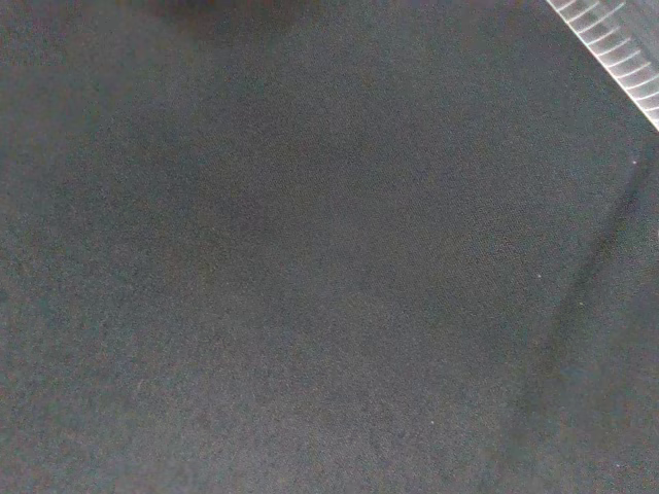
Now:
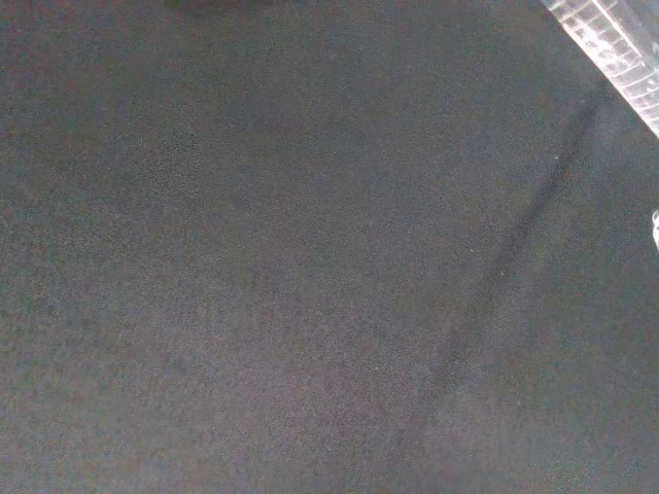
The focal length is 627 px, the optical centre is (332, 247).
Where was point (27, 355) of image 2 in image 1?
[44, 408]
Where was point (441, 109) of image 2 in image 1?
[487, 118]
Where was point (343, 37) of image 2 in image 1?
[371, 51]
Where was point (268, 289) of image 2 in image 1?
[301, 329]
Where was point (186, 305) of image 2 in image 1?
[212, 348]
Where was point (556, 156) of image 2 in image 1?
[632, 162]
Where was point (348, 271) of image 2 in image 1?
[392, 305]
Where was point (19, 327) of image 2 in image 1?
[36, 377]
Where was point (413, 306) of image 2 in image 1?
[472, 344]
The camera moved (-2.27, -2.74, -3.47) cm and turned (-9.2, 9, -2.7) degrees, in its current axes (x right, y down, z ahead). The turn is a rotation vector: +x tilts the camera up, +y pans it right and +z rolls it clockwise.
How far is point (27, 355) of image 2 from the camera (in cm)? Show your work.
Same point in image 1: (44, 408)
Lens distortion: small
With the camera's turn undone = (44, 408) rotated by (9.2, -9, 2.7) degrees = (-81, 297)
Parallax in x = -81 - 27 = -108 px
Pixels from centre = -81 - 332 = -413 px
Depth = (focal length * move right - pixels from centre * move ahead) / parallax = (627 * (-2.27) - (-413) * (-3.47)) / (-108) = (-1423.29 - 1433.11) / (-108) = -2856.4 / (-108) = 26.4 cm
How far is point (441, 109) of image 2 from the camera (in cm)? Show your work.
Same point in image 1: (487, 118)
Lens distortion: small
With the camera's turn undone = (487, 118) rotated by (9.2, -9, 2.7) degrees = (398, 19)
Parallax in y = 19 - 109 = -90 px
Pixels from centre = 19 - 247 = -228 px
Depth = (focal length * move down - pixels from centre * move ahead) / parallax = (627 * (-2.74) - (-228) * (-3.47)) / (-90) = (-1717.98 - 791.16) / (-90) = -2509.14 / (-90) = 27.9 cm
